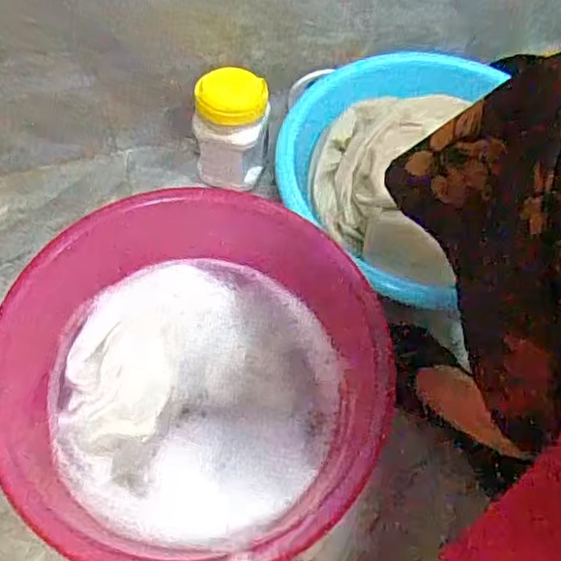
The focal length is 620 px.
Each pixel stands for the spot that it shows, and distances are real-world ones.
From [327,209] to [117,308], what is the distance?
0.912 ft

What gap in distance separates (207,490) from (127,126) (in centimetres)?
48.8

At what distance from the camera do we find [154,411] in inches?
26.03

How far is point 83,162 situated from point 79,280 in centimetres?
23.4

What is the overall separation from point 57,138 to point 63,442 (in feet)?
1.318

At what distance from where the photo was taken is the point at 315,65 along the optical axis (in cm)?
85.0

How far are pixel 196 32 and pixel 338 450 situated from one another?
0.510 meters

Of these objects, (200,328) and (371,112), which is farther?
(371,112)

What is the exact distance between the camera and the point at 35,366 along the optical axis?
0.655 metres

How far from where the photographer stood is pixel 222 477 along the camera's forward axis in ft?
2.071

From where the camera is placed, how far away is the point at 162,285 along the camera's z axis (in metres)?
0.724

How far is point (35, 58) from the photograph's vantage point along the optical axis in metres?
0.689

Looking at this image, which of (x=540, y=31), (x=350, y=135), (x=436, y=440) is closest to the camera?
(x=436, y=440)

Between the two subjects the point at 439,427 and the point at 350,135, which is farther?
the point at 350,135

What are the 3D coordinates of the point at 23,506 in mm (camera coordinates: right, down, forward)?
(-214, 187, 522)

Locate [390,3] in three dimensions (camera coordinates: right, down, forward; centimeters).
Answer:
(14.2, -36.0, 79.4)

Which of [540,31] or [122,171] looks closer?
[122,171]

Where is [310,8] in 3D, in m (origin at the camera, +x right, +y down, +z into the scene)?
(0.037, -0.339, 0.753)

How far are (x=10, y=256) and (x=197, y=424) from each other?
0.348m

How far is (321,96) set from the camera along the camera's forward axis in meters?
0.812

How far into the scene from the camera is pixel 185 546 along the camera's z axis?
0.588m

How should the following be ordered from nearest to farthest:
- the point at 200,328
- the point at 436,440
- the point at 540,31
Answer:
the point at 436,440, the point at 200,328, the point at 540,31

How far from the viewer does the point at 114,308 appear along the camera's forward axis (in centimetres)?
70.9
